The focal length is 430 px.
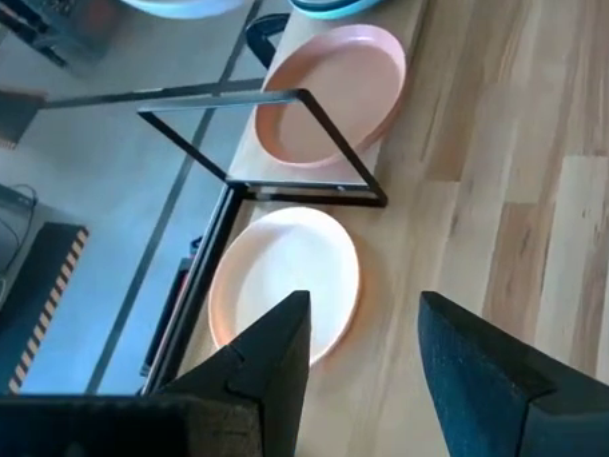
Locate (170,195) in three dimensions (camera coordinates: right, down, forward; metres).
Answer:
(-0.670, -0.163, 2.215)

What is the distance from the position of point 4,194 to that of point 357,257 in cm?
324.7

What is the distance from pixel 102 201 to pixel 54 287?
0.536 metres

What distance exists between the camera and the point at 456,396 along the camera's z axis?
0.261 ft

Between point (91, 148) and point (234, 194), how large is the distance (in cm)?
267.7

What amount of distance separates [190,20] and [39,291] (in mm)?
1928

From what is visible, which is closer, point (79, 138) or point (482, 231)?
point (482, 231)

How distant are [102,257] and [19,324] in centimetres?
65.5

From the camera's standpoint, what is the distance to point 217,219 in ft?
1.855

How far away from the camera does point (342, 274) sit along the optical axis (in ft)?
1.476

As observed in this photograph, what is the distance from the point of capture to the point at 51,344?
2.217 meters

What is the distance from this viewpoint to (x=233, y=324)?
1.635 ft

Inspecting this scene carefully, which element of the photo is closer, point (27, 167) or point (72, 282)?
point (72, 282)

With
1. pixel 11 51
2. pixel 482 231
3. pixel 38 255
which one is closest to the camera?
pixel 482 231

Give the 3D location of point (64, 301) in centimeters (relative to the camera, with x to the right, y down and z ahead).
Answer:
(-124.7, 38.1, 231.1)

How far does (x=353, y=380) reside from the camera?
0.402m

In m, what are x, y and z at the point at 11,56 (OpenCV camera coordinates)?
(-2.843, -1.666, 4.368)

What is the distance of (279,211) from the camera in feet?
1.663

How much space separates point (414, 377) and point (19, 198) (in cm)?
330.4

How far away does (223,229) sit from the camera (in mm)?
560

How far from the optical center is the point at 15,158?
3.417m

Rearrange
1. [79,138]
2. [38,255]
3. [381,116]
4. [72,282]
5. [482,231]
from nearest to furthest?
[482,231], [381,116], [72,282], [38,255], [79,138]

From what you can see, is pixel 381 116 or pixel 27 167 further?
pixel 27 167
